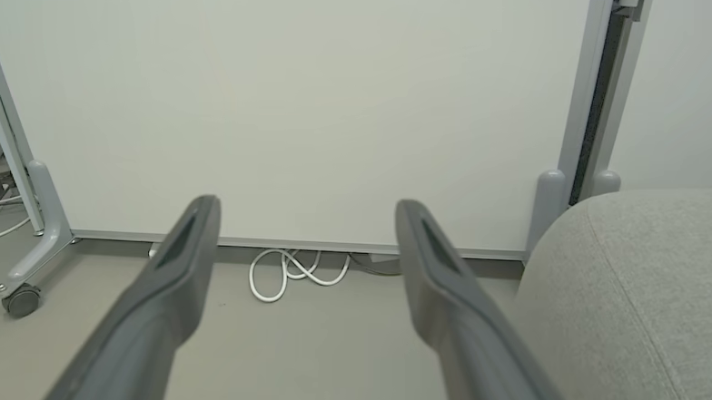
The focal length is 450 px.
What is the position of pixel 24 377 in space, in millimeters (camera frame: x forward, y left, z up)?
(665, 538, -291)

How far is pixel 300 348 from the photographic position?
73.2 centimetres

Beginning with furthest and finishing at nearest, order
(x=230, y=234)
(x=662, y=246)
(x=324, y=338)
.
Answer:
(x=230, y=234) > (x=324, y=338) > (x=662, y=246)

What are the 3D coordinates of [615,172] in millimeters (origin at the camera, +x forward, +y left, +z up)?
(730, -405, 43)

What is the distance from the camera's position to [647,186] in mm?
736

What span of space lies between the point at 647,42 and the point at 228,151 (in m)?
0.653

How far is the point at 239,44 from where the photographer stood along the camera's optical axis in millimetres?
677

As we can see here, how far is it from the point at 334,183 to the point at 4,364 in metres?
0.642

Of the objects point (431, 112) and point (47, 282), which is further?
point (47, 282)

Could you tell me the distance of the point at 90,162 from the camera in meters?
0.814

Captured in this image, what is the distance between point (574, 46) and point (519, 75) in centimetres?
7.8

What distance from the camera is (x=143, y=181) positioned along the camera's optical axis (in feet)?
2.701

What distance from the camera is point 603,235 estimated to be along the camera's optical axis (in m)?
0.417

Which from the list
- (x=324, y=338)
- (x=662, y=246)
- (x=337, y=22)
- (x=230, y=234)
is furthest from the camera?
(x=230, y=234)

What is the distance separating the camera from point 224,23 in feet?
2.170

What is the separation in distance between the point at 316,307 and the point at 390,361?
0.169 meters

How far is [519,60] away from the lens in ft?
2.153

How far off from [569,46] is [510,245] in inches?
13.57

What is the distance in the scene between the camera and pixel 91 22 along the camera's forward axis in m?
0.676

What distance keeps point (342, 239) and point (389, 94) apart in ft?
0.958

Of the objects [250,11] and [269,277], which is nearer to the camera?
[250,11]

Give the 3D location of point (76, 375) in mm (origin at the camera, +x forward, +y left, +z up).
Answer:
(62, 41, -26)
